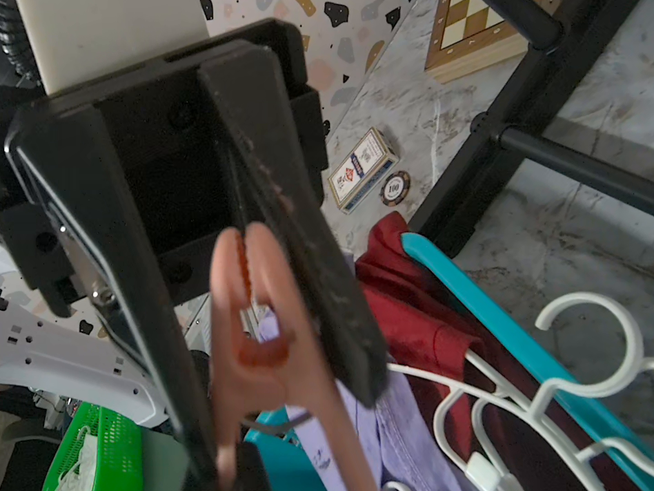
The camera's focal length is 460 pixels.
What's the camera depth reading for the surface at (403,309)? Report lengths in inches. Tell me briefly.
Estimated at 12.8 inches.
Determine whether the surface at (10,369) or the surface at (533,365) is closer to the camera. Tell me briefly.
The surface at (533,365) is closer.
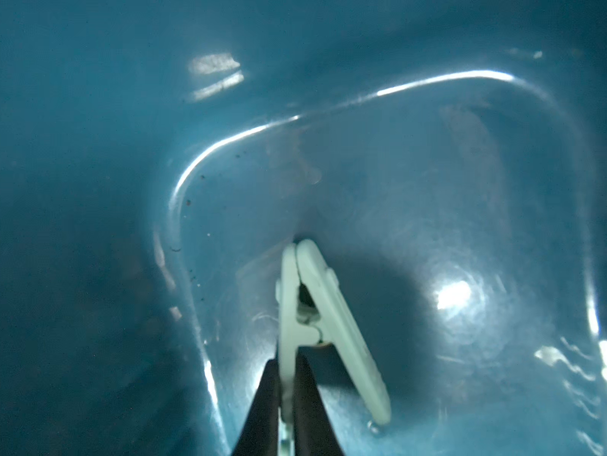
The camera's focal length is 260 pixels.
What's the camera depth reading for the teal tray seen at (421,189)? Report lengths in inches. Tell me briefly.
Estimated at 3.0 inches.
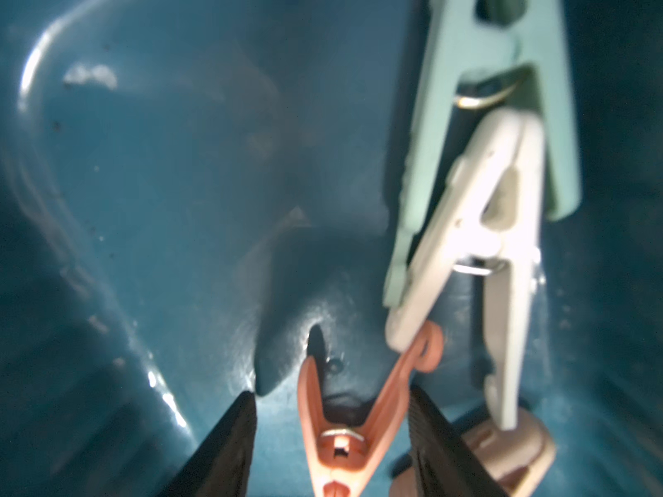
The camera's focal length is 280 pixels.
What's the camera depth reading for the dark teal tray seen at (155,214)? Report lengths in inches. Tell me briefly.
Estimated at 3.2 inches.
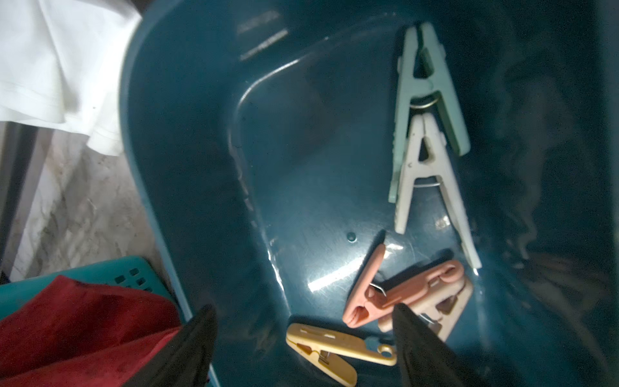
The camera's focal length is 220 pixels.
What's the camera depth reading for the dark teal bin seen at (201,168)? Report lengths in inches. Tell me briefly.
Estimated at 5.2 inches.
